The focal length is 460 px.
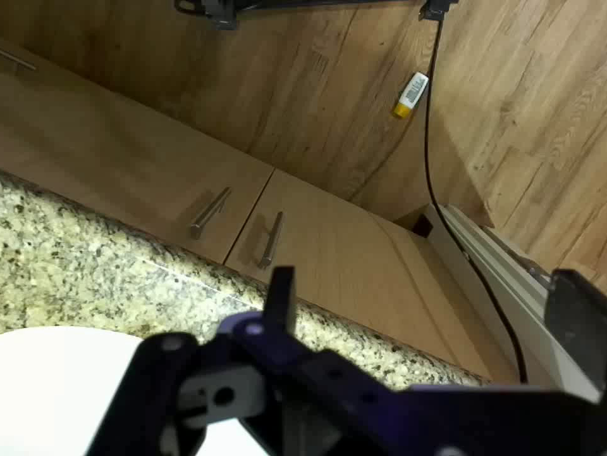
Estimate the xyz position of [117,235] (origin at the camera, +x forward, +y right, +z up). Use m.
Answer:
(0.456, -0.176, -0.007)

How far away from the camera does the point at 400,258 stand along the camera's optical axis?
822 mm

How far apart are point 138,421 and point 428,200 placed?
1.250 m

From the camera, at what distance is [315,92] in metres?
1.205

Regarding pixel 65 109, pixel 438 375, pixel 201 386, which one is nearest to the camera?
pixel 201 386

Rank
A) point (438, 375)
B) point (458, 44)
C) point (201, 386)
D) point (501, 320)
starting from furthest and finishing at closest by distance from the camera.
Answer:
point (458, 44), point (501, 320), point (438, 375), point (201, 386)

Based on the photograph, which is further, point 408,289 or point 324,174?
point 324,174

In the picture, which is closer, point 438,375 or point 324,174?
point 438,375

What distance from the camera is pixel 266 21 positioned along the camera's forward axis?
1.167 m

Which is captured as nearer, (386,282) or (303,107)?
(386,282)

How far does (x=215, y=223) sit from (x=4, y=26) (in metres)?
1.004

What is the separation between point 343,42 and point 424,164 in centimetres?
38.2

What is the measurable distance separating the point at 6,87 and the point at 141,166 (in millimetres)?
250

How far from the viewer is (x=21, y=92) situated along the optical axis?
71.7 centimetres

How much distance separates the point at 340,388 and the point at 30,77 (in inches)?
35.97

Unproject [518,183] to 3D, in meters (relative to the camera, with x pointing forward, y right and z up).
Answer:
(1.252, 0.598, 0.123)

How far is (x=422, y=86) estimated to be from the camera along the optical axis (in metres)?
1.180

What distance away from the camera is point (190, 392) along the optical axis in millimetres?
100

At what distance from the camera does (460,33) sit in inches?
45.05

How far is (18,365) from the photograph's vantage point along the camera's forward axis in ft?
1.644

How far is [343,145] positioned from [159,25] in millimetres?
543

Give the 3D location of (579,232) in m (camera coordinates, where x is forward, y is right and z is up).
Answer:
(1.289, 0.799, -0.012)

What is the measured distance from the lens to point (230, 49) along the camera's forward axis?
3.903 ft
